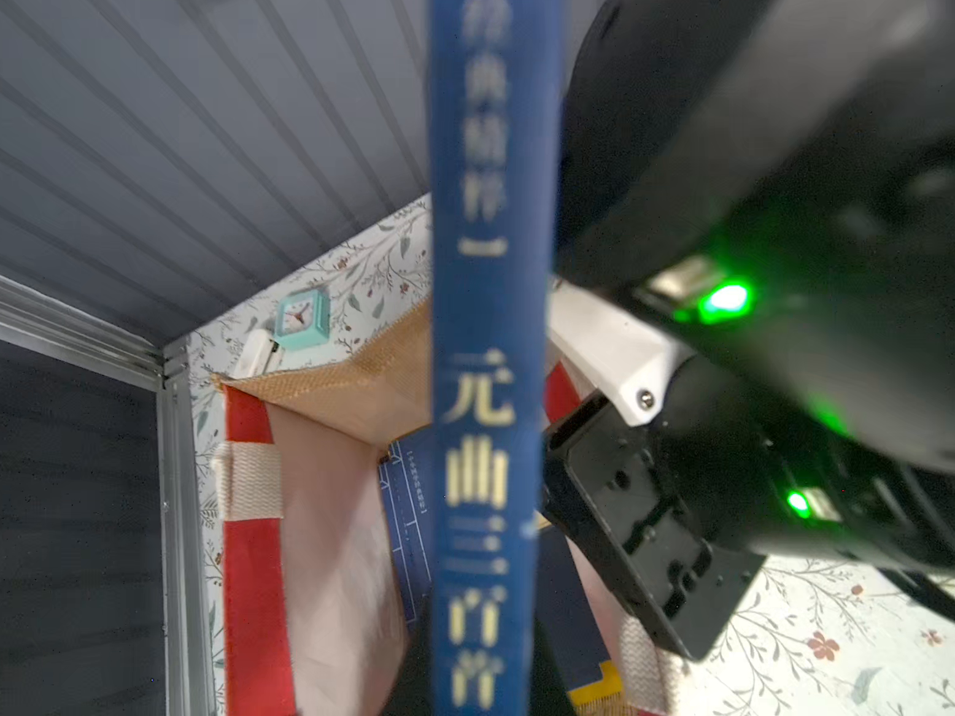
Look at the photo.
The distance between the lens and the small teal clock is 53.3cm.
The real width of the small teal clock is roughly 7.2cm.
